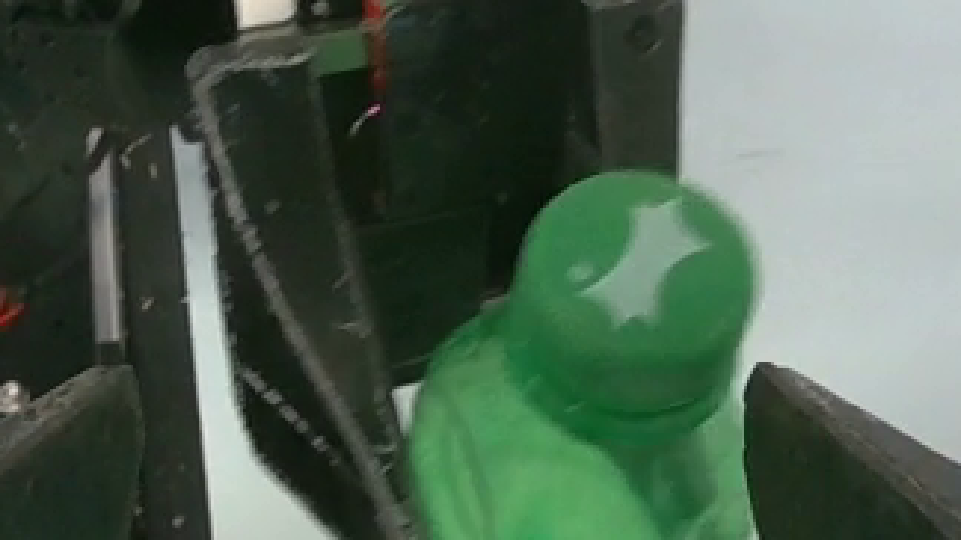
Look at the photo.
[request] Gripper needs to go left or right to reach the green cap?
[reply] right
[request] left or right to line up w/ the green bottle?
[reply] right
[request] From this vantage point, how far off is the green bottle? [cm] Digits only.
[reply] 16.2
[request] If the hand keeps moving straight where it points, how far until the fingertips are level with the green cap? [cm] Digits only.
[reply] 0.6
